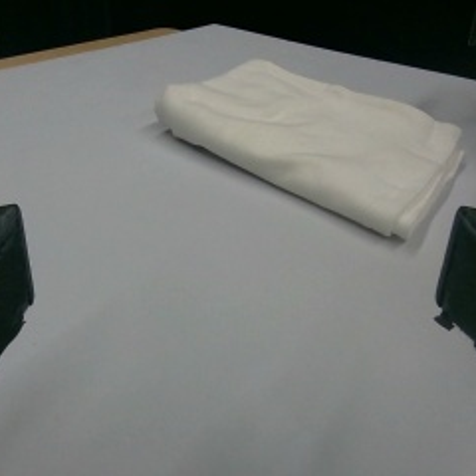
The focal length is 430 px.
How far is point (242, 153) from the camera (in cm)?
27.0
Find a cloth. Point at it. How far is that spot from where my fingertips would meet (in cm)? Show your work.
Where the fingertips would meet: pixel (243, 262), depth ≈ 11.2 cm
Cloth: pixel (314, 139), depth ≈ 27.8 cm
Ahead = object depth - fingertip depth = 27.8 - 11.2 = 16.6 cm
Right of the fingertips ≈ 6.2 cm
Down from the fingertips ≈ -7.0 cm
Straight-line distance = √(ahead² + right² + down²) = √(16.6² + 6.2² + (-7.0)²) = 19.1 cm
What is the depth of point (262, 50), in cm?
54.4
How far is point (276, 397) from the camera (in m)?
0.148
